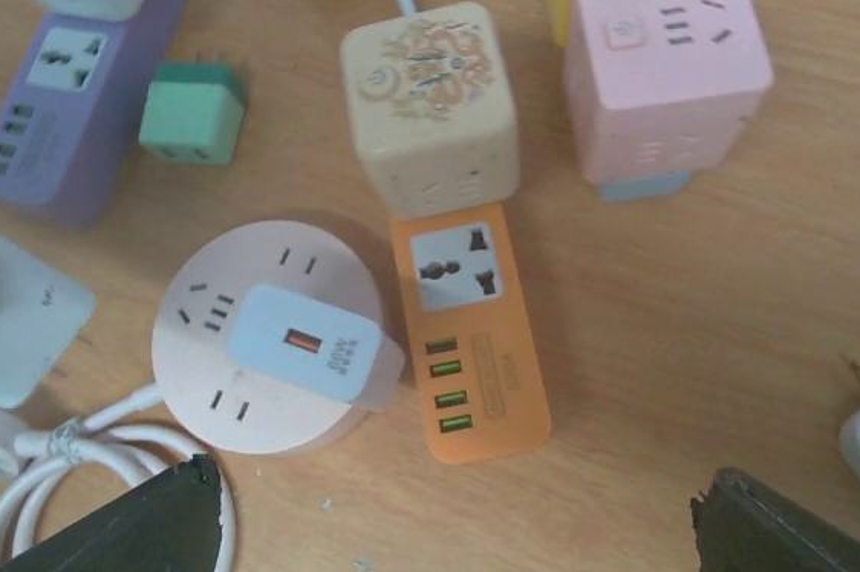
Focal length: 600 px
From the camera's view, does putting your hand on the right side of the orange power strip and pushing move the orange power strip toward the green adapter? Yes
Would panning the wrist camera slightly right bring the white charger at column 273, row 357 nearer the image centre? No
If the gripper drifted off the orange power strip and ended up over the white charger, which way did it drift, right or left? Left
